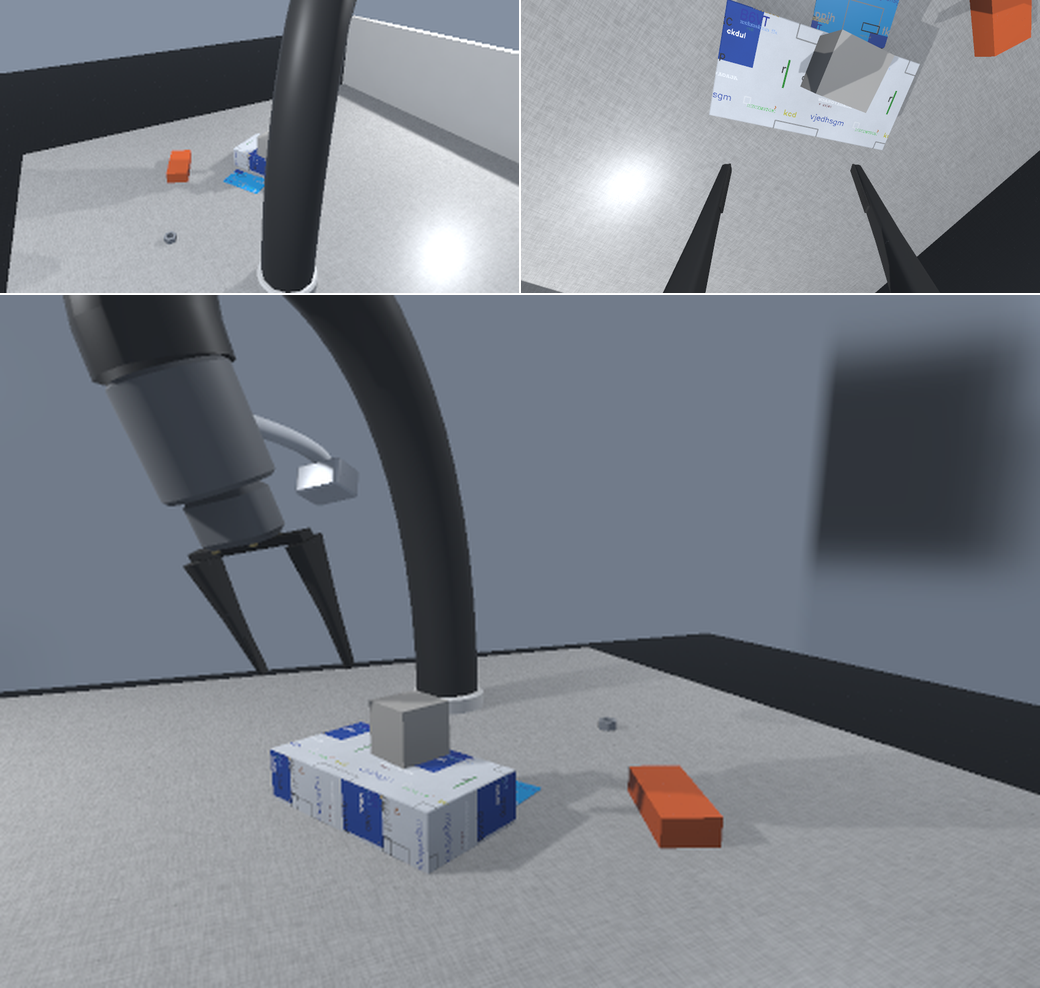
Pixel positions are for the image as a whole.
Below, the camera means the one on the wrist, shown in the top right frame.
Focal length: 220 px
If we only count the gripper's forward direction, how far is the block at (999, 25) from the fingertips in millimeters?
about 157 millimeters
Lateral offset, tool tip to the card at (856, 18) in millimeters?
72 millimeters right
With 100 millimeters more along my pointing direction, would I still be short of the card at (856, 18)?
yes
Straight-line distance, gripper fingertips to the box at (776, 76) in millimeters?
about 90 millimeters
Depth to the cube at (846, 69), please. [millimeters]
about 156 millimeters
